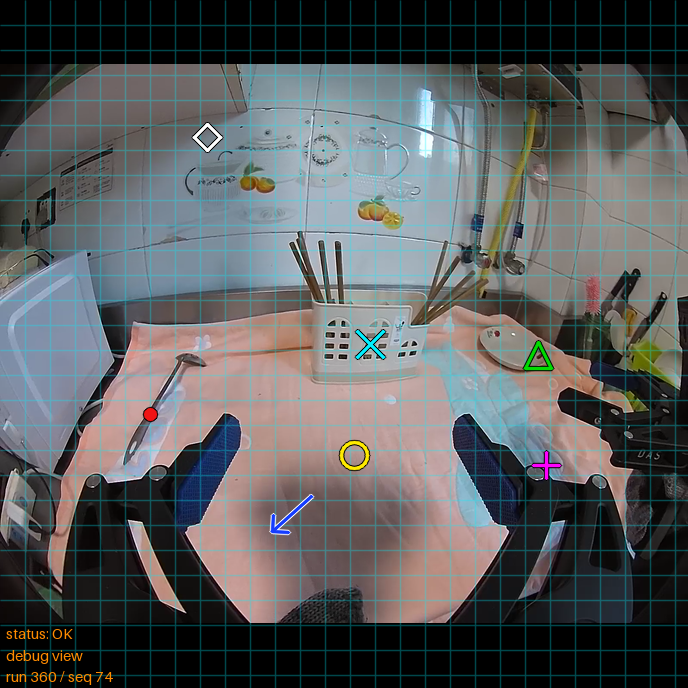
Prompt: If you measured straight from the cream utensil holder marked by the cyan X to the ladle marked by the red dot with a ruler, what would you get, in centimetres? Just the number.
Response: 36.2

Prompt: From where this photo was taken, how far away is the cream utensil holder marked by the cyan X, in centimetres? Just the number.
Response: 41.4

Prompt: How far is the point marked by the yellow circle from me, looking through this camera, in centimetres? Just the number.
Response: 31.6

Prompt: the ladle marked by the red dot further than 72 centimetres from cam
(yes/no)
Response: No.

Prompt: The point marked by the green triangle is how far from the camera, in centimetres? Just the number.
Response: 52.9

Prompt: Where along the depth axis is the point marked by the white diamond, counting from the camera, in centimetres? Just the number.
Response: 31.7

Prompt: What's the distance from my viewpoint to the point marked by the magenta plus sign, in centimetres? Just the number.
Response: 28.5

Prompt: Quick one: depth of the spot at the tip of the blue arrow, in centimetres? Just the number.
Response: 21.3

